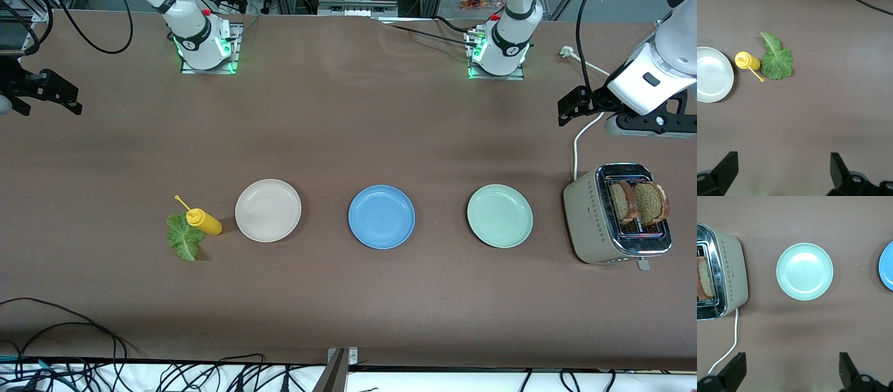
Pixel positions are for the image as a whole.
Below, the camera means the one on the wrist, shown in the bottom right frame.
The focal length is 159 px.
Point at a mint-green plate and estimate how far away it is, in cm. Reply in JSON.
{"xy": [805, 271], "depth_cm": 57.1}
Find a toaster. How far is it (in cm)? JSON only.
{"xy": [711, 270], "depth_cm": 40.0}
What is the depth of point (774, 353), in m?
0.640
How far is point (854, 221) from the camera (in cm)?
54.4
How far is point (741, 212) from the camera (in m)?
0.545
